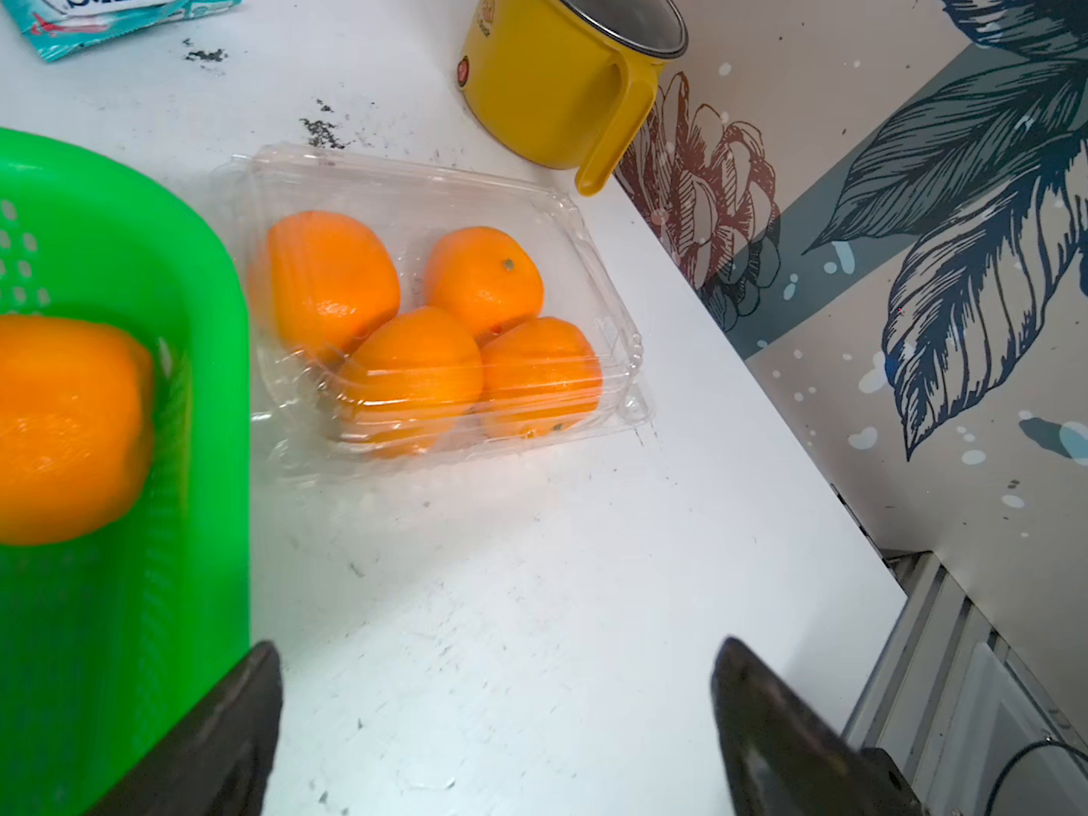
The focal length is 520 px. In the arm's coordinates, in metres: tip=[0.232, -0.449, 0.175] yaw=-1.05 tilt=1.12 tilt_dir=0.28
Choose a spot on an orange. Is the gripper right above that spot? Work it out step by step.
Orange: pixel (40, 430)
Where the gripper would land: (322, 710)
Offset right in the picture: about -0.109 m
Offset up in the picture: about 0.063 m
Picture right, in the arm's axes = (cos(yaw), sin(yaw)) = (cos(-1.05), sin(-1.05)) = (0.498, -0.867)
Picture up, in the arm's axes = (-sin(yaw), cos(yaw)) = (0.867, 0.498)
Move = offset right * picture right + offset up * picture up = -0.109 * (0.498, -0.867) + 0.063 * (0.867, 0.498) = (0.000, 0.126) m
New position = tip + move = (0.232, -0.449) + (0.000, 0.126) = (0.232, -0.323) m
Length of the move = sqrt(0.000^2 + 0.126^2) = 0.126 m
Lined up (within 0.02 m)? 0.126 >= 0.02, so no
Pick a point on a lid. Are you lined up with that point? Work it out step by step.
Lid: pixel (627, 6)
Where the gripper would land: (322, 710)
Offset right in the picture: about 0.119 m
Offset up in the picture: about 0.416 m
Picture right, in the arm's axes = (cos(yaw), sin(yaw)) = (cos(-1.05), sin(-1.05)) = (0.498, -0.867)
Picture up, in the arm's axes = (-sin(yaw), cos(yaw)) = (0.867, 0.498)
Move = offset right * picture right + offset up * picture up = 0.119 * (0.498, -0.867) + 0.416 * (0.867, 0.498) = (0.420, 0.104) m
New position = tip + move = (0.232, -0.449) + (0.420, 0.104) = (0.652, -0.345) m
Length of the move = sqrt(0.420^2 + 0.104^2) = 0.433 m
Lined up (within 0.02 m)? 0.433 >= 0.02, so no
